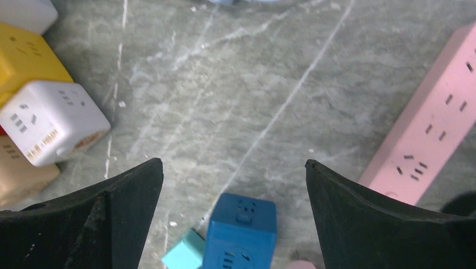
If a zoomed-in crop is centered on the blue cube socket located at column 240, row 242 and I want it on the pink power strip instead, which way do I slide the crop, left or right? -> right
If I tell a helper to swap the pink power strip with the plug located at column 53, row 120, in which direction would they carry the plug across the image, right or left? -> right
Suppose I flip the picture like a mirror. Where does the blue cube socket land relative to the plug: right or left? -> left
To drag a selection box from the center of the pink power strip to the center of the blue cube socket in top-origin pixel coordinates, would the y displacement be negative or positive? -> positive
